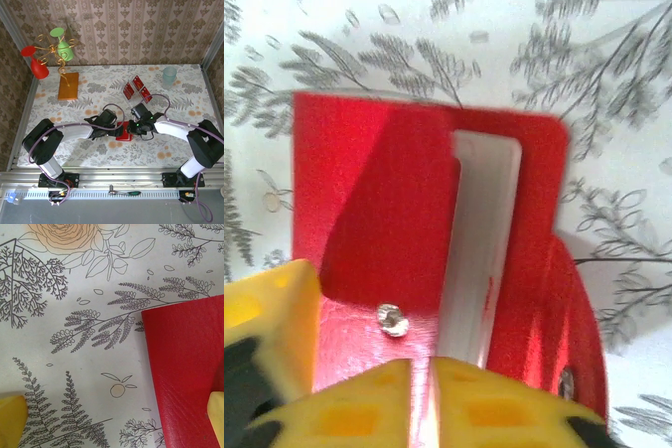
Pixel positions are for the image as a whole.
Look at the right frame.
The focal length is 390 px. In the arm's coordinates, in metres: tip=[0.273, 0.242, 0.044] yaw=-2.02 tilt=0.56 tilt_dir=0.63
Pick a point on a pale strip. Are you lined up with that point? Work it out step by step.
Pale strip: at (479, 239)
Spot straight below the gripper: (463, 333)
Gap right in the image: about 0.005 m
Gap up in the image: about 0.029 m
Image right, in the arm's axes = (cos(yaw), sin(yaw)) = (cos(-2.02), sin(-2.02)) = (-0.434, -0.901)
Image up, in the arm's axes = (-sin(yaw), cos(yaw)) = (0.901, -0.434)
Move = gap right * image right + gap up * image up = 0.005 * (-0.434, -0.901) + 0.029 * (0.901, -0.434) = (0.024, -0.017) m
Goal = tip + move = (0.273, 0.242) + (0.024, -0.017) = (0.297, 0.225) m
Distance to move = sqrt(0.024^2 + (-0.017)^2) = 0.029 m
Lined up (within 0.02 m)? 0.029 >= 0.02, so no
